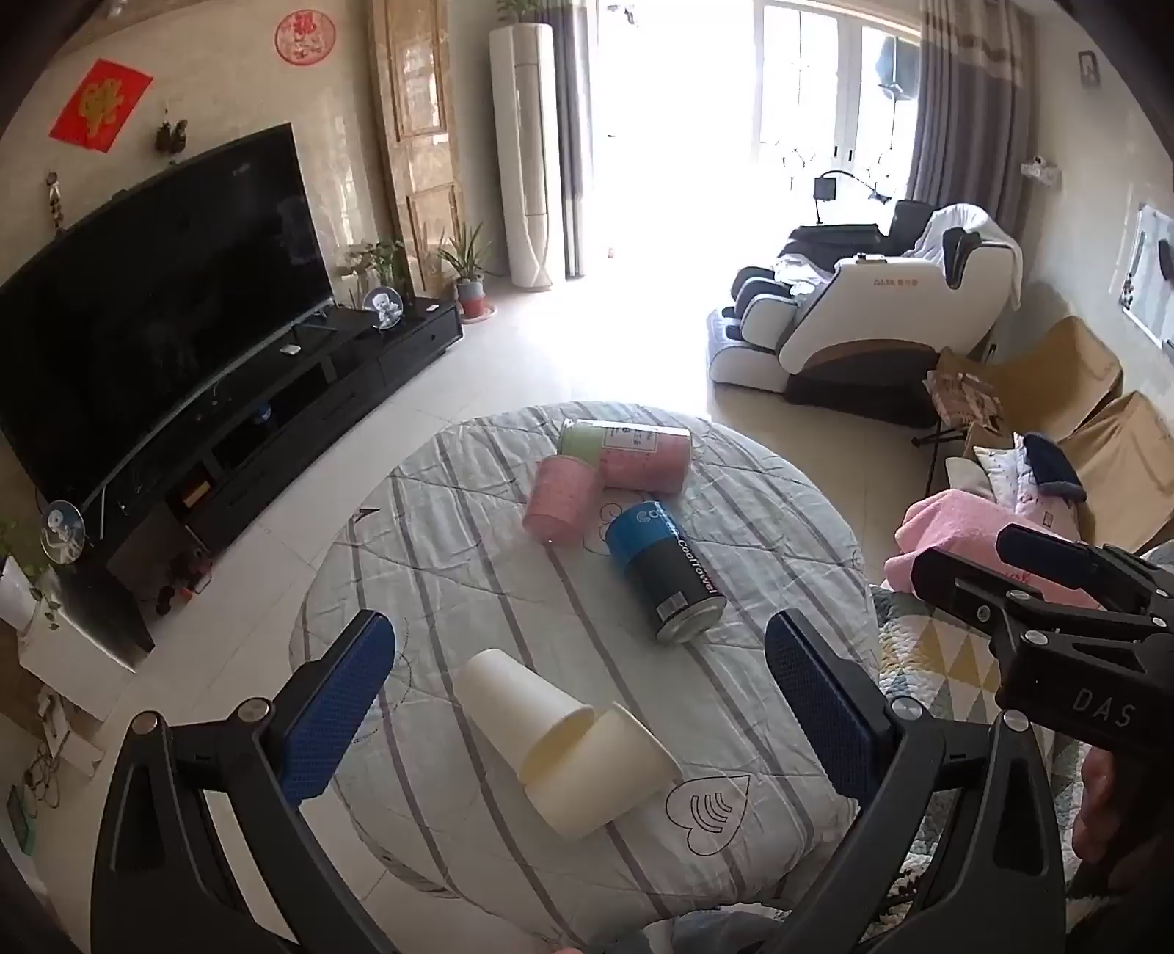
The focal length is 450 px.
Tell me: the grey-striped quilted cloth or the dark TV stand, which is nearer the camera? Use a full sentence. The nearer to the camera, of the grey-striped quilted cloth and the dark TV stand, is the grey-striped quilted cloth.
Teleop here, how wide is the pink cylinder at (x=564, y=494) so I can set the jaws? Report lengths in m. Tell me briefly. The pink cylinder at (x=564, y=494) is approximately 0.060m in width.
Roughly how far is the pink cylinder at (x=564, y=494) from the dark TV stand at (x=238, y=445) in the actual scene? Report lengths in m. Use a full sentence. The dark TV stand at (x=238, y=445) lies at a distance from the pink cylinder at (x=564, y=494) of about 1.530m.
